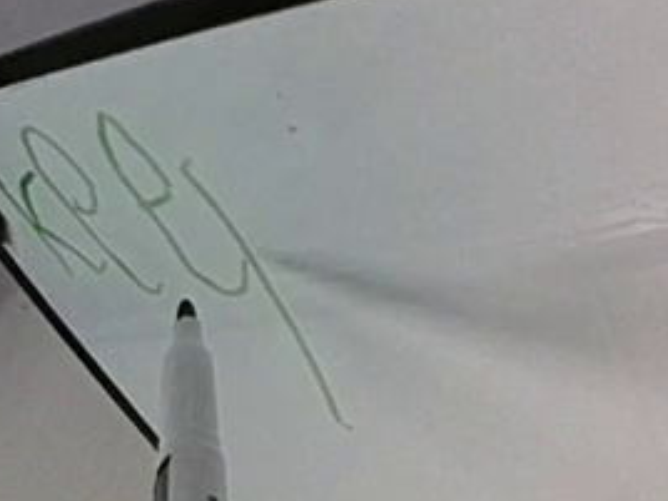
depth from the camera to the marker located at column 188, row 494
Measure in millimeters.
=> 110
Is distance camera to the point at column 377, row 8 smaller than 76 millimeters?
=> No.
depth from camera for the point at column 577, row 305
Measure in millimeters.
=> 124
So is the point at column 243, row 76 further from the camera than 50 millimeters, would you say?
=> Yes.
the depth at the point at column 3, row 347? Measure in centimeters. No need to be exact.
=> 53
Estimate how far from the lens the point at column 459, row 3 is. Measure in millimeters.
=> 98
